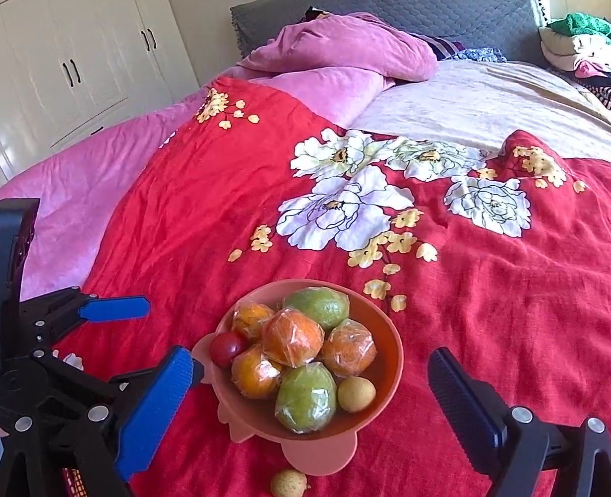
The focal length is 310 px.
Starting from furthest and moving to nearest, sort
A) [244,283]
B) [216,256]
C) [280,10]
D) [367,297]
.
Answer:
[280,10] > [216,256] > [244,283] > [367,297]

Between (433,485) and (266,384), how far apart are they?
0.426 feet

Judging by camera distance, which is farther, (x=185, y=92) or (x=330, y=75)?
(x=185, y=92)

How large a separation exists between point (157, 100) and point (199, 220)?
7.932ft

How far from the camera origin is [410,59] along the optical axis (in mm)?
764

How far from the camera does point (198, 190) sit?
0.404 meters

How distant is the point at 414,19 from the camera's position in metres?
1.330

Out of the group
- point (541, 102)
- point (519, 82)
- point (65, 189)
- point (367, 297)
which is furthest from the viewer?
point (519, 82)

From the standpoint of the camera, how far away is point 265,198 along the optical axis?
423 millimetres

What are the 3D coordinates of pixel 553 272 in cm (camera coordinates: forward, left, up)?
(19.6, -21.3, -1.7)

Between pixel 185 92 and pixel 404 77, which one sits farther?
pixel 185 92

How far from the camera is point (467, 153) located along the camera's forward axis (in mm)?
415

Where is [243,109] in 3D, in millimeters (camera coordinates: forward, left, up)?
(444, 99, 223)

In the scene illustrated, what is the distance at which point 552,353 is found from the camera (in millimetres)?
159

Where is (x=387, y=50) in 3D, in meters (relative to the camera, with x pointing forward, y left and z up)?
(0.734, -0.236, 0.584)

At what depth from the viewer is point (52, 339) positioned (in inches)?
5.64

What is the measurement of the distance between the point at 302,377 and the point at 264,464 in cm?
7.0

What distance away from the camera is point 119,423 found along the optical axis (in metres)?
0.061

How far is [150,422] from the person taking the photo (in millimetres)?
73

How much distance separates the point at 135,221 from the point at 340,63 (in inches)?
26.36

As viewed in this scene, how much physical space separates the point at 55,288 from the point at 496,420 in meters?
0.497

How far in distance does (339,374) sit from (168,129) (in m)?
0.452

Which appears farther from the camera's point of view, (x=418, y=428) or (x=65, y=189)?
(x=65, y=189)
